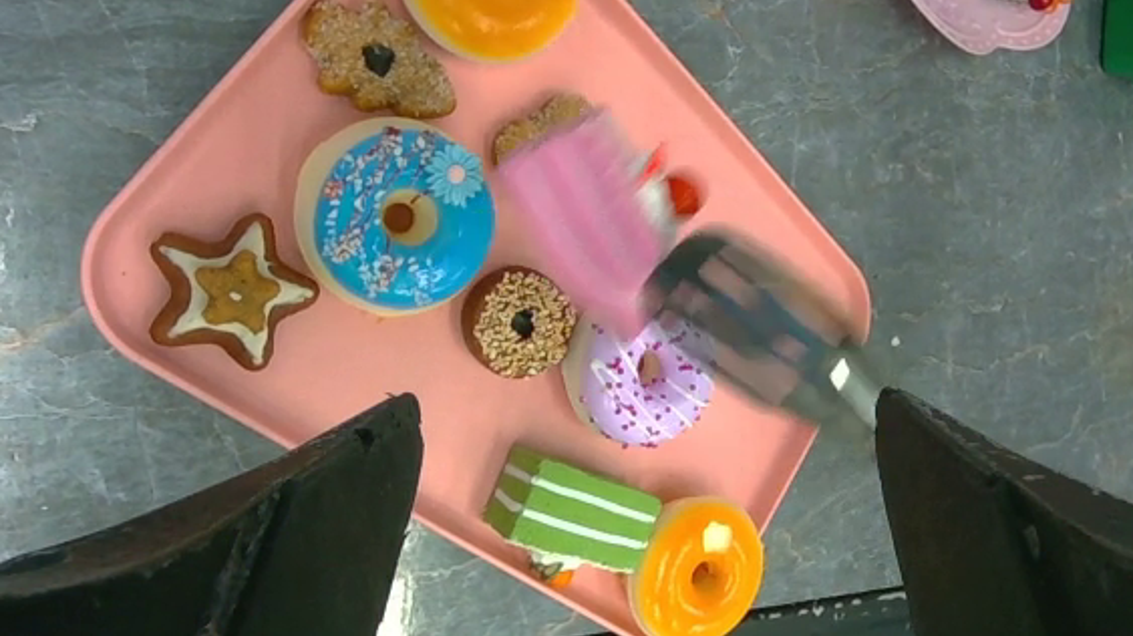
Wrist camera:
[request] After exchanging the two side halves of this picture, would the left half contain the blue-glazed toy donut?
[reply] No.
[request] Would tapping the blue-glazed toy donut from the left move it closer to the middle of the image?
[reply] Yes.
